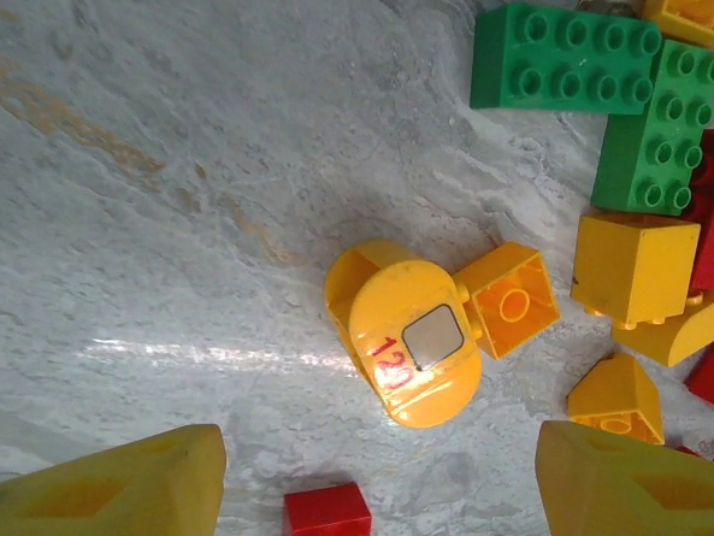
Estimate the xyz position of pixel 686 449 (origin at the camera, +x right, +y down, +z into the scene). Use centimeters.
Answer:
(19.4, 10.7, 26.8)

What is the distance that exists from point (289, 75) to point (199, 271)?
0.069m

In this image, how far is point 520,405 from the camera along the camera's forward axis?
0.715ft

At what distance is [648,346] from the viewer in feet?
0.675

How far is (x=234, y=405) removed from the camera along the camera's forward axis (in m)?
0.173

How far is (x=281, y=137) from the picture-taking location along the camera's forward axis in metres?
0.153

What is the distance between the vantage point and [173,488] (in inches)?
2.87

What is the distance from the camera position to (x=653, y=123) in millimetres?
175

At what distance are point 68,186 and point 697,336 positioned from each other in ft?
0.802

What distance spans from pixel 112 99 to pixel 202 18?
0.114 ft

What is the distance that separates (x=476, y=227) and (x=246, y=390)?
107 millimetres

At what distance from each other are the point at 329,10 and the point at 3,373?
151mm

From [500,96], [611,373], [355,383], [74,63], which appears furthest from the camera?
[611,373]

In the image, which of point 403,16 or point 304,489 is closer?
point 403,16

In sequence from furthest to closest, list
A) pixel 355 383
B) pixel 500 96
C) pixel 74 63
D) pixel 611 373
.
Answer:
pixel 611 373 → pixel 355 383 → pixel 500 96 → pixel 74 63

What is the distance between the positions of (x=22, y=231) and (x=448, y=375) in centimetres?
13.8

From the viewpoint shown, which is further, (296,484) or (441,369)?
(296,484)

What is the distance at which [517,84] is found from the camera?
150 mm

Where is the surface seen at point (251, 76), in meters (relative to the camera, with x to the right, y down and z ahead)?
(-0.032, -0.059, 0.146)

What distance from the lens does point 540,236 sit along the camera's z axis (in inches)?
7.72

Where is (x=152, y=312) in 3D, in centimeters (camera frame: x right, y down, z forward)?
(-6.7, 1.5, 15.5)

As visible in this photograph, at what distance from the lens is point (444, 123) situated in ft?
0.556
